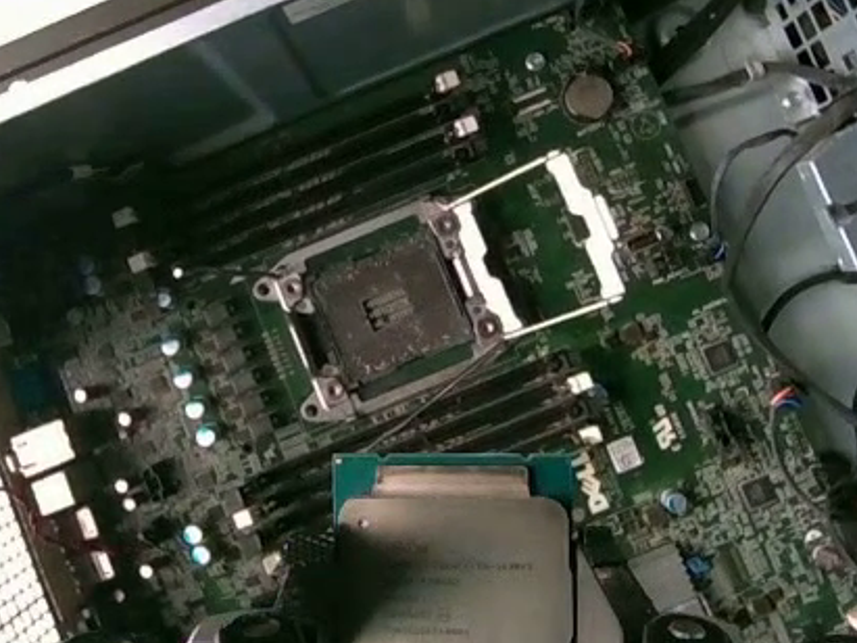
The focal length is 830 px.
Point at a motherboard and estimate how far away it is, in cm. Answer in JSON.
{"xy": [463, 262], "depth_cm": 34.7}
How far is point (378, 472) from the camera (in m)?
0.155
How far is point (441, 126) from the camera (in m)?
0.355
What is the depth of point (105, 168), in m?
0.332
